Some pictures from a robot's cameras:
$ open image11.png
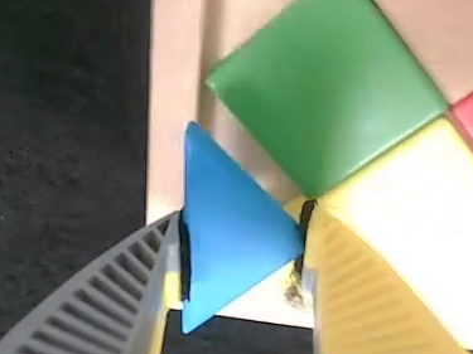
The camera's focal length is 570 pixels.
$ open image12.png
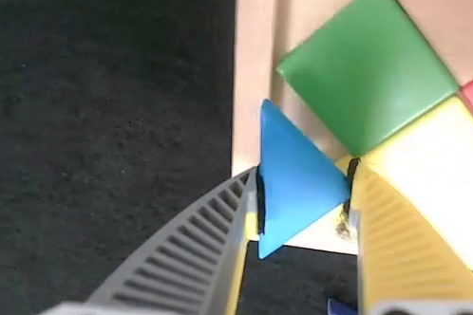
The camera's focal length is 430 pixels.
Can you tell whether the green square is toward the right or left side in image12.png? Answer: Right.
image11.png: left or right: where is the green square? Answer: Right.
